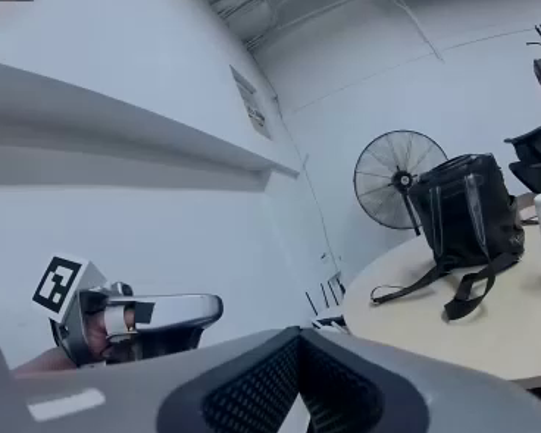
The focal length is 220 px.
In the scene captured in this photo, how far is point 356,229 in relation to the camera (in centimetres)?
197.1

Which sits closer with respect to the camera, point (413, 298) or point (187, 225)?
point (413, 298)

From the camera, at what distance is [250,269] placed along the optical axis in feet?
3.493

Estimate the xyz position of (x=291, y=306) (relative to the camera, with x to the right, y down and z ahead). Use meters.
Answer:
(0.120, 0.538, 1.265)

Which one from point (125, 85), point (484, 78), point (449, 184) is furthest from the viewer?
point (484, 78)

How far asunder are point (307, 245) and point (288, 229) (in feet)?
0.857

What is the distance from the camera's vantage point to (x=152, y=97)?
601 millimetres

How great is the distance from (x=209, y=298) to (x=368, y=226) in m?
1.984

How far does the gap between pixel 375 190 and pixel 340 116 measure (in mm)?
846

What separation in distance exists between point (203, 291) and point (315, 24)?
273.9 centimetres

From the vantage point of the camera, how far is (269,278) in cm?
118.5

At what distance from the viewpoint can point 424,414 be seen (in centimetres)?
4.0

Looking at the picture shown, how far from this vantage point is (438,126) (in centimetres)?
162.5

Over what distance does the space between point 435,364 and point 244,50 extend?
2571 mm

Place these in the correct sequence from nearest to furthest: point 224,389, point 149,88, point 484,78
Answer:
1. point 224,389
2. point 149,88
3. point 484,78

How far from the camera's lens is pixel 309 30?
78.05 inches

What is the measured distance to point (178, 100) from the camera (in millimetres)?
724

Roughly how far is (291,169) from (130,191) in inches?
54.87

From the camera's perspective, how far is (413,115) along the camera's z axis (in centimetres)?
170.6

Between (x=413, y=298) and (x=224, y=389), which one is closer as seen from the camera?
(x=224, y=389)

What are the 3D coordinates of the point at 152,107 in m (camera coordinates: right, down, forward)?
(-0.351, -0.315, 0.587)

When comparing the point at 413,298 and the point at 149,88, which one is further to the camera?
the point at 149,88

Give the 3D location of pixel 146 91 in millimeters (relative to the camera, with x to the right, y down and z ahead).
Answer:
(-377, -369, 583)
